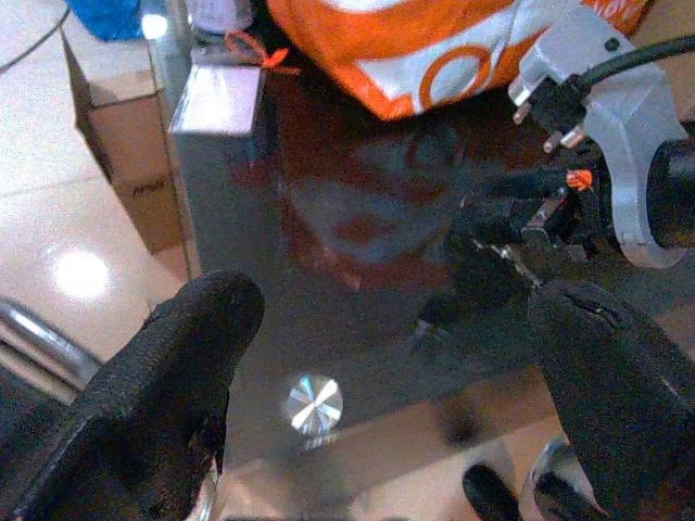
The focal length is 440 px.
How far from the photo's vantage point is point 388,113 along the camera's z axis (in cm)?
32.9

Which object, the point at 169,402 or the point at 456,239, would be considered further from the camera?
the point at 456,239

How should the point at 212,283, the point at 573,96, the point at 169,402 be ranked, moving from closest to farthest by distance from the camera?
the point at 169,402 < the point at 212,283 < the point at 573,96

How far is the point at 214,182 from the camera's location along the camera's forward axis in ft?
0.997

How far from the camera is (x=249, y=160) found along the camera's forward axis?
1.032 ft

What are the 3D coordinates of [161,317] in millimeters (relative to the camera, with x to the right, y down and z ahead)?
(-33, 9, 75)

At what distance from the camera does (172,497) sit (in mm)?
67

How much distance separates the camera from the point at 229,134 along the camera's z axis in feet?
1.066

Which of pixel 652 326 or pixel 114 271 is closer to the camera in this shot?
pixel 652 326

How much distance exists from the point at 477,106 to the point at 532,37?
60 mm

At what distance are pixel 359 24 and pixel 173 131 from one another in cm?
15.6

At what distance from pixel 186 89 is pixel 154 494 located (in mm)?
348

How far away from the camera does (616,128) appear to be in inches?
6.94

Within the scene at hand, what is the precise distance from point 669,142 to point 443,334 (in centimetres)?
13.9

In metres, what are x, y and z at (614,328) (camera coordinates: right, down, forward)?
(0.045, 0.011, 0.076)

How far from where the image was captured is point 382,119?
338 millimetres

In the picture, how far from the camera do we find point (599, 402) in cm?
7.5

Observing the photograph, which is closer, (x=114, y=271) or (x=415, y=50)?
(x=415, y=50)

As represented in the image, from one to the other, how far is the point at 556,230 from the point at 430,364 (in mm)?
95

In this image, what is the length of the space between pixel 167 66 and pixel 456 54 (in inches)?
9.45

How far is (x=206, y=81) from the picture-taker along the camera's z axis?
35.1cm

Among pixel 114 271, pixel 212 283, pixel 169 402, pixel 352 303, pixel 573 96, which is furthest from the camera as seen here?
pixel 114 271

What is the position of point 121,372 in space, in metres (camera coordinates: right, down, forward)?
(-0.033, 0.016, 0.063)
